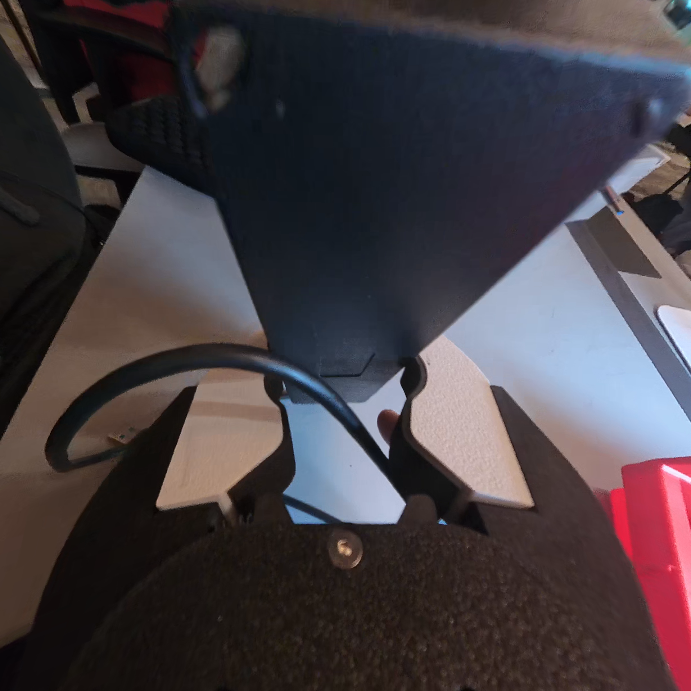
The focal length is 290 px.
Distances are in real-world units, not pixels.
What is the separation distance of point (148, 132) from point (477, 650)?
421 mm

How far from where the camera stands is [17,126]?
199 mm

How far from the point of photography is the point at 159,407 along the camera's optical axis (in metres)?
0.19

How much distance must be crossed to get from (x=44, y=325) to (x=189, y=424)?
0.20 m

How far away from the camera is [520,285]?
34.2 centimetres

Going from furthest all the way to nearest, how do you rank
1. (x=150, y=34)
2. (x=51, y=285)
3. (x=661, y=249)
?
1. (x=150, y=34)
2. (x=661, y=249)
3. (x=51, y=285)

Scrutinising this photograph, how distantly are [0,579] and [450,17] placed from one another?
0.807 ft

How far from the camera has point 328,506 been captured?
182 millimetres

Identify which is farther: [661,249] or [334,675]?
[661,249]

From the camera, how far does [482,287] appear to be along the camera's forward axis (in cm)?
6.1

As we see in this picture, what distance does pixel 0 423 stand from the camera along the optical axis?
169 mm

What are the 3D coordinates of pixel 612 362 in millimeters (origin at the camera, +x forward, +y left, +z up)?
(313, -288, -18)

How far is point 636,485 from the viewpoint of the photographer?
7.83 inches

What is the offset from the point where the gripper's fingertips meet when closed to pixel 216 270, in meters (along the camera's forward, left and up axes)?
(0.108, 0.111, 0.057)

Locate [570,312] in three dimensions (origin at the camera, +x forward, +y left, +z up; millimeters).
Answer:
(338, -263, 38)

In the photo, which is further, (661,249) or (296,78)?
(661,249)

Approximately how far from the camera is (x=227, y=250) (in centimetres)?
26.6

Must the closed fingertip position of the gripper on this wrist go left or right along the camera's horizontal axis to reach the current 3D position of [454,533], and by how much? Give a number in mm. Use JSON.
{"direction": "right", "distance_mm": 20}

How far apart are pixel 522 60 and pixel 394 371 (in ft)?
0.29

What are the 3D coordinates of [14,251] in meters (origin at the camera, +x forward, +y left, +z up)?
(0.187, 0.214, 0.061)

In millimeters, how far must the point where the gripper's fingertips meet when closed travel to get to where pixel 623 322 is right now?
399

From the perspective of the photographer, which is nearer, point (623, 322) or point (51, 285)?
point (51, 285)

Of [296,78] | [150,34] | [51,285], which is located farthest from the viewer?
[150,34]

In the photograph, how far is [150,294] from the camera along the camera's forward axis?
0.743 feet

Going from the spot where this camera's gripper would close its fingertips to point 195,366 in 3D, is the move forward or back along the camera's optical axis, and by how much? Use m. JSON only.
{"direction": "back", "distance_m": 0.071}

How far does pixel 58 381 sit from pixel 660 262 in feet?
2.44

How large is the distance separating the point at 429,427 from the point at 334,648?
0.05 metres
